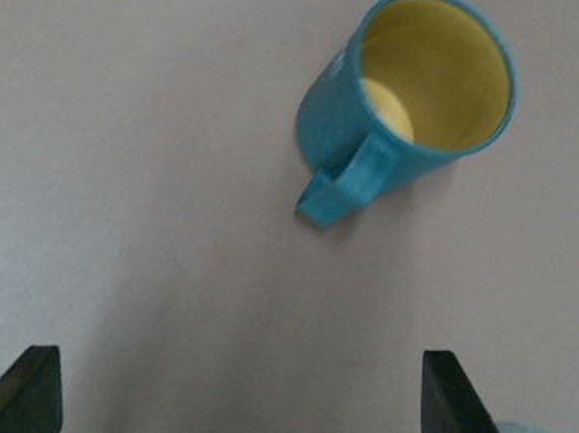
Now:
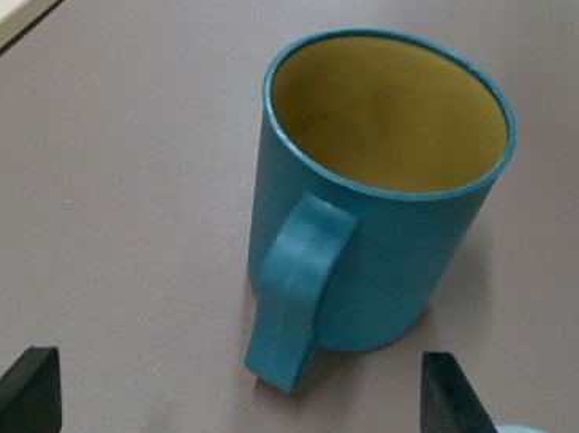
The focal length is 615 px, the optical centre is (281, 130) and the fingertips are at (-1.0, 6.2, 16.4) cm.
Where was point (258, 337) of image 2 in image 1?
[311, 201]
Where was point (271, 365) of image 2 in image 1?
[316, 215]
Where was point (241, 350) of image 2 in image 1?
[288, 192]
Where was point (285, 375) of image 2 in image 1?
[322, 220]
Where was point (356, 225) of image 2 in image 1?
[397, 162]
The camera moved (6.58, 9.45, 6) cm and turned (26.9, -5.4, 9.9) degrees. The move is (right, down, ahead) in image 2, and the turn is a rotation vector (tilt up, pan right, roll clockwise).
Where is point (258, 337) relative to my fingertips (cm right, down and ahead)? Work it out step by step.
In image 1: (311, 201)
Lens distortion: small
Without the rotation = (311, 201) rotated by (-26.9, 5.4, -9.9) degrees = (425, 524)
Shift in y = 524 - 337 = 187 px
Pixels from centre = 524 - 130 = 394 px
Depth = (focal length × move down - pixels from centre × move ahead) / shift = (615 × 9.45 - 394 × 6) / 187 = (5811.75 - 2364) / 187 = 3447.75 / 187 = 18.4 cm
Right of the camera = (x - centre x) × depth / focal length = (258 - 281) × 18.4 / 615 = -0.7 cm
Down from the camera = (y - centre y) × depth / focal length = (337 - 130) × 18.4 / 615 = 6.2 cm
Offset = (right, down, depth) - fingertips = (-0.7, 6.2, 18.4) - (-1.0, 6.2, 16.4) = (0.3, 0.0, 2.0) cm
Would the fingertips close on that exact spot? no
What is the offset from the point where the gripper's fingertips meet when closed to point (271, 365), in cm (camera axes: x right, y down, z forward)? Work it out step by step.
In image 1: (316, 215)
Lens distortion: small
Without the rotation = (316, 215) rotated by (-26.9, 5.4, -9.9) degrees = (435, 543)
Shift in y = 543 - 365 = 178 px
Pixels from centre = 543 - 130 = 413 px
Depth = (focal length × move down - pixels from centre × move ahead) / shift = (615 × 9.45 - 413 × 6) / 178 = (5811.75 - 2478) / 178 = 3333.75 / 178 = 18.7 cm
Right of the camera = (x - centre x) × depth / focal length = (271 - 281) × 18.7 / 615 = -0.3 cm
Down from the camera = (y - centre y) × depth / focal length = (365 - 130) × 18.7 / 615 = 7.1 cm
Offset = (right, down, depth) - fingertips = (-0.3, 7.1, 18.7) - (-1.0, 6.2, 16.4) = (0.7, 0.9, 2.3) cm
Would the fingertips close on that exact spot? no
